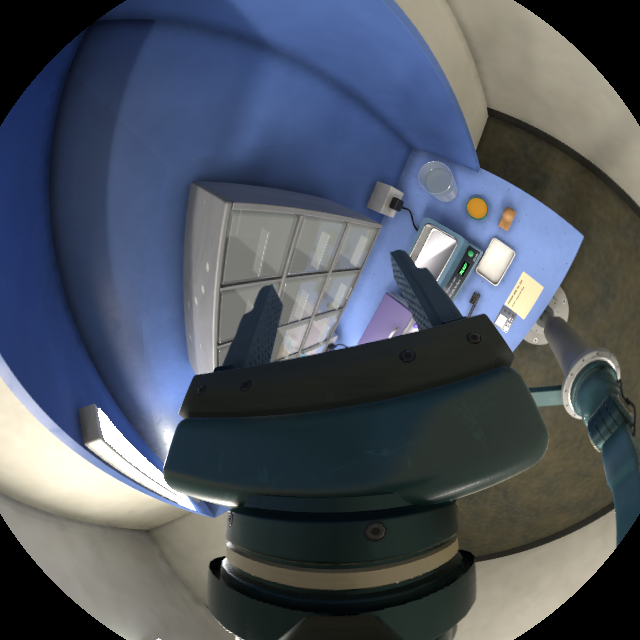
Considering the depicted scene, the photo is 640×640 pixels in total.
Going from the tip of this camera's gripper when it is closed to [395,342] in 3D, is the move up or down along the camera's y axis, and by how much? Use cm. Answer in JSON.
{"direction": "down", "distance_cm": 3.4}

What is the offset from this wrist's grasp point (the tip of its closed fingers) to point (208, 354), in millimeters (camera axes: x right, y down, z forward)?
(-181, 81, 166)

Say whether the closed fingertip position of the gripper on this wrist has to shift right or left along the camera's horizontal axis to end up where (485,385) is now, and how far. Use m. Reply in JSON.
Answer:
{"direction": "right", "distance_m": 0.030}

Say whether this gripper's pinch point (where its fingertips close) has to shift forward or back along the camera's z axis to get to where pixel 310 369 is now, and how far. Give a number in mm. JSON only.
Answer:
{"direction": "back", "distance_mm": 84}

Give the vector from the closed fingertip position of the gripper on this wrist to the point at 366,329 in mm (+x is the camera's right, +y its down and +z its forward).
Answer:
(146, 59, 588)

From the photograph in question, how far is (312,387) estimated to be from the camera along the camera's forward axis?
0.060 m

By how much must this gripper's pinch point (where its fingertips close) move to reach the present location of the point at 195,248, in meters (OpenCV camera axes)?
(-0.180, -0.071, 0.116)

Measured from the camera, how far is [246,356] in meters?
0.101

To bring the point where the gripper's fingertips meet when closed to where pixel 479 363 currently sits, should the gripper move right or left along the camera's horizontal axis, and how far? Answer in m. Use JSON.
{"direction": "right", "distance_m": 0.032}

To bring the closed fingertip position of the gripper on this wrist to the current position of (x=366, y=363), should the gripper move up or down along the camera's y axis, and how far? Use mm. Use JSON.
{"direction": "down", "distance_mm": 39}

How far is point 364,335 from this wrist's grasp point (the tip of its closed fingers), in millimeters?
620

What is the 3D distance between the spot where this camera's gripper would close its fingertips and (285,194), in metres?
0.254

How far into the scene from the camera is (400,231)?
2.070 ft

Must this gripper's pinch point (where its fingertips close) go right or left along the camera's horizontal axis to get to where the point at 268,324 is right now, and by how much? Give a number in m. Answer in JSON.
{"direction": "left", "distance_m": 0.039}

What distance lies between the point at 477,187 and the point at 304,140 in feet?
1.528

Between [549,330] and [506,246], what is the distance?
44.6 centimetres

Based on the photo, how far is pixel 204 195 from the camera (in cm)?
21.8

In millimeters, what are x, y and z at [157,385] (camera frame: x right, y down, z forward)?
(-402, 162, 441)

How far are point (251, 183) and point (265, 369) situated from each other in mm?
371

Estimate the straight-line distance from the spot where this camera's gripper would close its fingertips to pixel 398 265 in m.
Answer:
0.047
